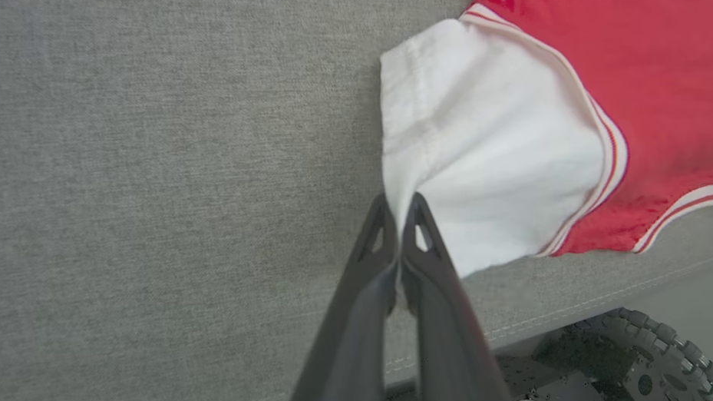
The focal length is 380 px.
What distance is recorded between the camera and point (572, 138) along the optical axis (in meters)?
0.139

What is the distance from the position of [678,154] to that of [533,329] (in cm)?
13.7

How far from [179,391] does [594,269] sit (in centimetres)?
22.7

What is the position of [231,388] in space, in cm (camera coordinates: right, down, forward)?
(-5.3, 8.0, 16.7)

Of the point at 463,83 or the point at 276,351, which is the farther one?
the point at 276,351

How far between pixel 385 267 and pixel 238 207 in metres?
0.099

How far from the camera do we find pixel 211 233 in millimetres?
158

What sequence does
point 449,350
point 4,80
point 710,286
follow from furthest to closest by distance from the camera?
point 710,286
point 4,80
point 449,350

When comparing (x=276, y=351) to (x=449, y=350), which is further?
(x=276, y=351)

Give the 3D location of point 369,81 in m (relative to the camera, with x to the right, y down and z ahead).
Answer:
(0.006, -0.056, 0.173)

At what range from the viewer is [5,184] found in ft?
0.459

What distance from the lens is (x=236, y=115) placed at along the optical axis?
0.521 feet

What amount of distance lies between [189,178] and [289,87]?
0.185 ft

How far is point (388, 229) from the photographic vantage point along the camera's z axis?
0.294 ft

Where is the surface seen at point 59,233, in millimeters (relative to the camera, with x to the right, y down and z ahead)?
(-110, 12, 145)

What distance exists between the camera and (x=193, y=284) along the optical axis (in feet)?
0.517

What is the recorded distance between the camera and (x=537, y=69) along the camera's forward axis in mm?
151

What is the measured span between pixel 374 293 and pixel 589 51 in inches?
8.37

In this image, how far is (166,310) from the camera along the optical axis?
0.156 m

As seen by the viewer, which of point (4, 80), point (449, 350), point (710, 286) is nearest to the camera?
point (449, 350)

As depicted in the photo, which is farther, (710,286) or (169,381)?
(710,286)

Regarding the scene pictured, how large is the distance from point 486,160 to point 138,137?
13.3cm

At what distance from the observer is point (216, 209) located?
15.8 cm
